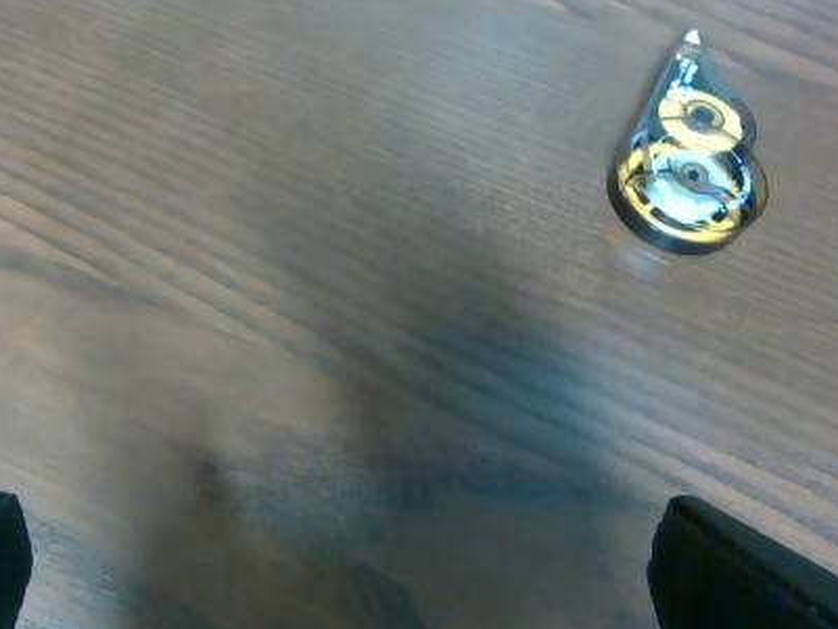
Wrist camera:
In the wrist view, the vertical jog that puts the tool tip in line with the small teardrop-shaped correction-tape dispenser is 1.5 cm up.
With respect to the gripper tips, the lateral displacement of the small teardrop-shaped correction-tape dispenser is 11.6 cm right.
